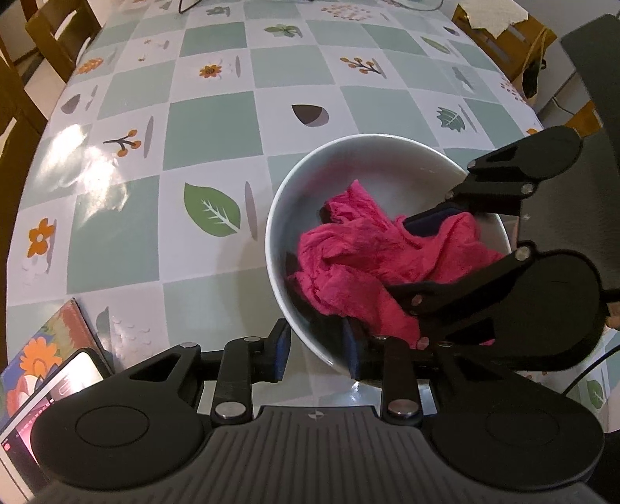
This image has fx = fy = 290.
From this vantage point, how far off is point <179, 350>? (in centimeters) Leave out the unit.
9.0

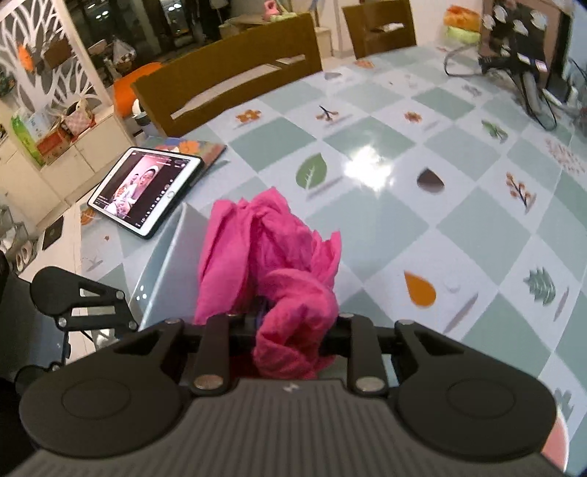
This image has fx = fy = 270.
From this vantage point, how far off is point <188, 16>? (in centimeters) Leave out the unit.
318.9

